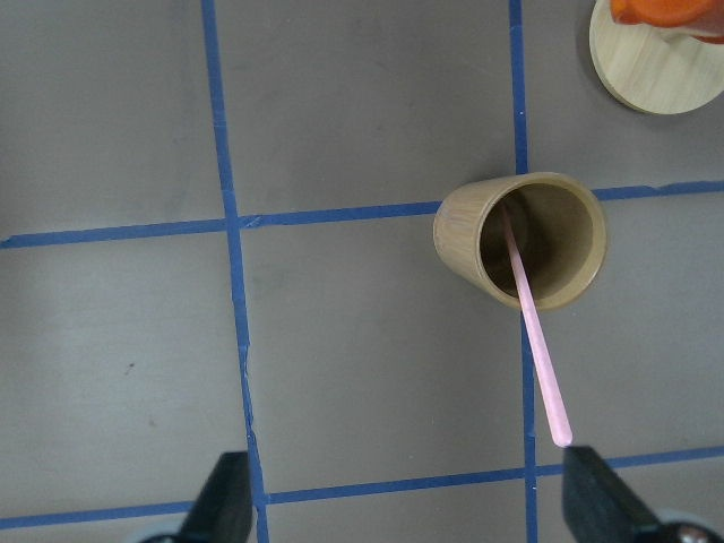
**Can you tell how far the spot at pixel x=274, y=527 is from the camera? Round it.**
Maybe 0.46 m.

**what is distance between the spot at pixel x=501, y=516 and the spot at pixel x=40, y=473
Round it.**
My estimate is 0.40 m.

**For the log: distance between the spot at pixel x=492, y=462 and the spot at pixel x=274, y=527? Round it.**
It's about 0.20 m.

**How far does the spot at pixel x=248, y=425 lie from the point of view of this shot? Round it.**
It's 0.45 m away.

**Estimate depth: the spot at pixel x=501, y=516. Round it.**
That's 0.47 m.

